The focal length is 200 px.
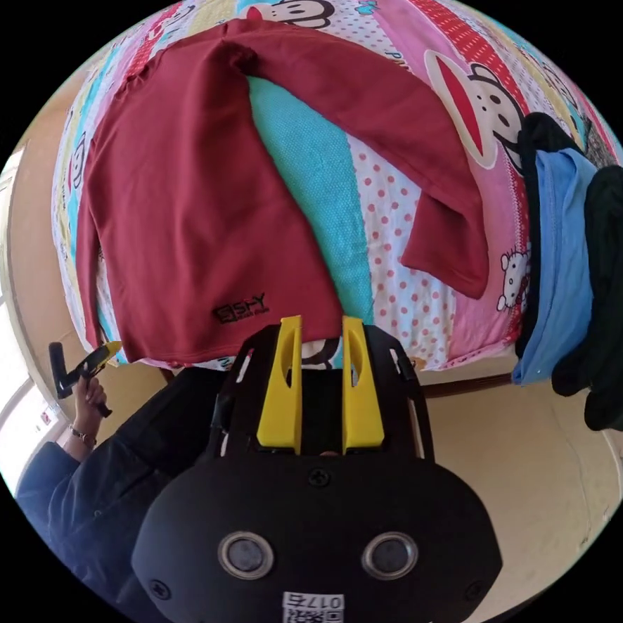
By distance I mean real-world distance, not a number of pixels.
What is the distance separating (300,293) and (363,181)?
0.17 m

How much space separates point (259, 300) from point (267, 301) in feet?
0.04

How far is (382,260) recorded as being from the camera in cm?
24.2

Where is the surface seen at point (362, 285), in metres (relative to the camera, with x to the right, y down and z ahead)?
(0.067, -0.034, 0.251)

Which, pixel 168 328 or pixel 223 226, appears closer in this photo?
pixel 223 226

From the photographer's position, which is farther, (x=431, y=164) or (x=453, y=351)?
(x=453, y=351)

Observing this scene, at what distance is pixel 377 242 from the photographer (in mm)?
235

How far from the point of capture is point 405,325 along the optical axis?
0.847ft

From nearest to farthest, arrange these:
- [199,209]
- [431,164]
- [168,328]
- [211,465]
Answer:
[211,465] < [431,164] < [199,209] < [168,328]

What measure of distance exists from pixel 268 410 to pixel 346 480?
0.123 ft

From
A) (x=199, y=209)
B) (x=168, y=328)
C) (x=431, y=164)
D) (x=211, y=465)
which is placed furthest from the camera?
(x=168, y=328)

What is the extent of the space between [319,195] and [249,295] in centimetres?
16.5

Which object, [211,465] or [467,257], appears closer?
[211,465]

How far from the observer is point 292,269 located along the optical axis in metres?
0.25

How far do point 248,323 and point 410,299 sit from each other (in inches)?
9.39

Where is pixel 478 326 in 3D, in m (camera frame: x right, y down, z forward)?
(0.259, 0.019, 0.238)

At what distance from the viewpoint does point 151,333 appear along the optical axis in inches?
13.21

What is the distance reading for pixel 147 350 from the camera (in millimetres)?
366

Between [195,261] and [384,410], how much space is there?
29.8 cm

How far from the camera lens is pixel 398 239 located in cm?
22.9

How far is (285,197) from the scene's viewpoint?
22.4 centimetres

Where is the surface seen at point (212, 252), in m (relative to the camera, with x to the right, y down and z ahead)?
(-0.140, -0.085, 0.253)

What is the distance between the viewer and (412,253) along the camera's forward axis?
0.706ft
